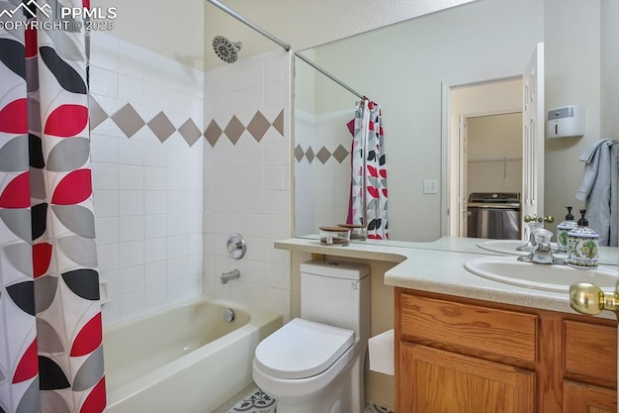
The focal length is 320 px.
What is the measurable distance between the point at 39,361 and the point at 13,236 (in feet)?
1.33

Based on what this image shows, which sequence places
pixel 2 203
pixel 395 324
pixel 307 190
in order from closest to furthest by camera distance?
pixel 2 203
pixel 395 324
pixel 307 190

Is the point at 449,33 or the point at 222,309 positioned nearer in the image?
the point at 449,33

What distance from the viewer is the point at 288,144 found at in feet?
6.56

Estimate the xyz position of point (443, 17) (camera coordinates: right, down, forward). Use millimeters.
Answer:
(654, -923, 1565)

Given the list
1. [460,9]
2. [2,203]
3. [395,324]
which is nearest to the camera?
[2,203]

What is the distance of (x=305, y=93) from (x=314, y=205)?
27.9 inches

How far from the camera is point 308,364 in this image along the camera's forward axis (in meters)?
1.28

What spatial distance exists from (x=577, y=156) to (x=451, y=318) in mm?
898

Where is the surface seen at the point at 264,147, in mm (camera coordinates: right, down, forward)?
(-293, -386, 2083)

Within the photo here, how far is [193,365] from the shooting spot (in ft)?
4.73

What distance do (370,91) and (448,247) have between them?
3.06 feet

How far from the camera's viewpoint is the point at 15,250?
850 millimetres

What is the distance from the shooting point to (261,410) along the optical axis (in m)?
1.64

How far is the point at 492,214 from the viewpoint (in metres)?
1.46

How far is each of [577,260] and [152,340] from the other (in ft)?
7.09

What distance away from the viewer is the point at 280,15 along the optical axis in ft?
6.70

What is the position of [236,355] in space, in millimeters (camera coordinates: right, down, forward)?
(-378, 771, 1661)

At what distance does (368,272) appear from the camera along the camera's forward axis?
66.9 inches

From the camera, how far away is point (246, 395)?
174cm

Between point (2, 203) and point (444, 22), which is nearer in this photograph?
point (2, 203)

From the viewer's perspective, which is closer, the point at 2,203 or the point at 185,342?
the point at 2,203

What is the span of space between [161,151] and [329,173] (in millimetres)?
1099
